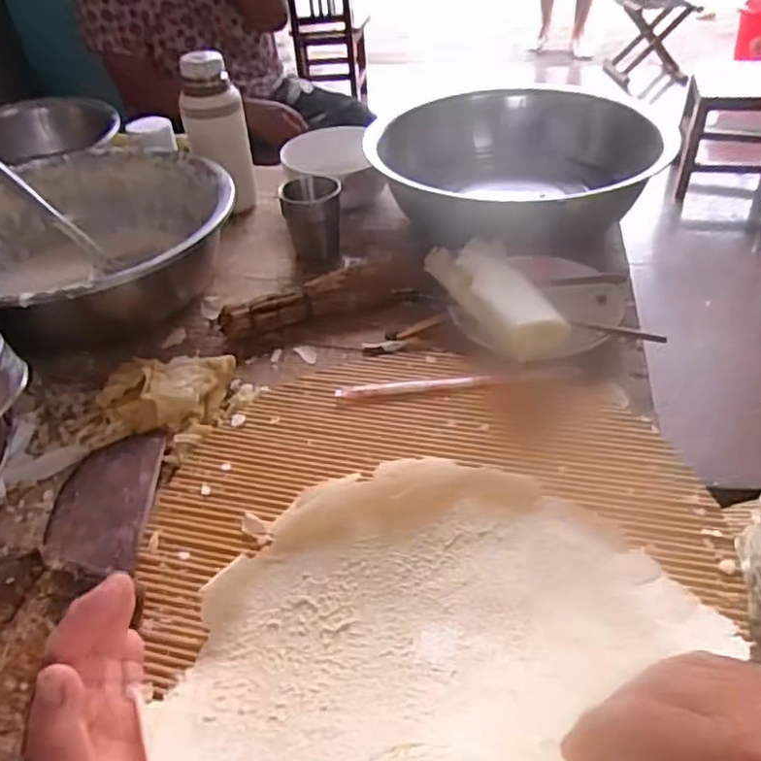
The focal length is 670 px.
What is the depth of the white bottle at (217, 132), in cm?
91.4
